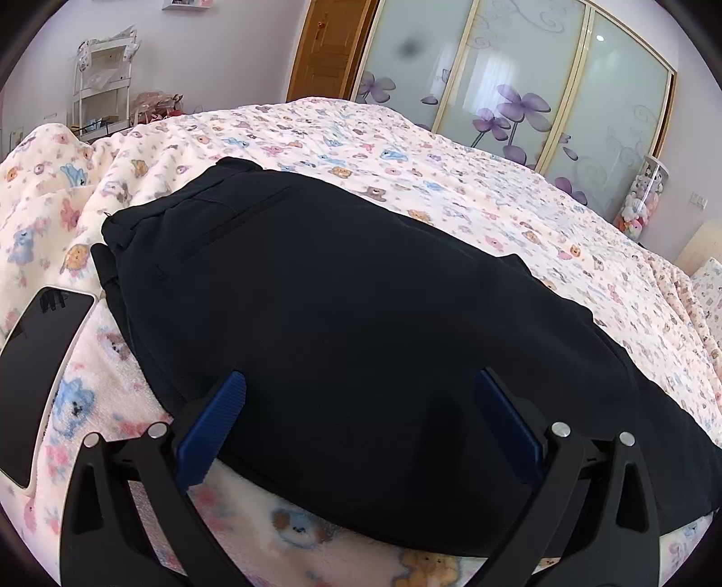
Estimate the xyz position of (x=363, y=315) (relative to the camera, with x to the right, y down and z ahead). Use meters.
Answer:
(0.001, 0.010, 0.138)

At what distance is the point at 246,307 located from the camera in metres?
0.122

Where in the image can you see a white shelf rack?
[103,77]

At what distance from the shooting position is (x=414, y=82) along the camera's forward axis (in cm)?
162.9

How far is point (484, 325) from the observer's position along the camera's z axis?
6.09 inches

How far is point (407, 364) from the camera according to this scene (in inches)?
4.99

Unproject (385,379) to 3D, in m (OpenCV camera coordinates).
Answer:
(0.011, 0.038, 0.119)

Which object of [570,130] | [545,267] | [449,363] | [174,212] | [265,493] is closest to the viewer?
[265,493]

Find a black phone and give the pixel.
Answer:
[35,361]

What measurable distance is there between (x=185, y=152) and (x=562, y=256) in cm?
59.0

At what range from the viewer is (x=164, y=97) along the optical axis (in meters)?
1.146

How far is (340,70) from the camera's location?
1772 mm

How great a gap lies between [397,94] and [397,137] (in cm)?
159.0

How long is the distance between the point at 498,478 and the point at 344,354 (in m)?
0.096

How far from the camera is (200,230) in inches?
5.73

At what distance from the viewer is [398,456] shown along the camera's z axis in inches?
3.78

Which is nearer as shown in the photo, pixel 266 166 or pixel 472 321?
pixel 472 321

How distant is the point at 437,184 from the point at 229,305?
0.404 metres

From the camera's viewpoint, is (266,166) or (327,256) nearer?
(327,256)
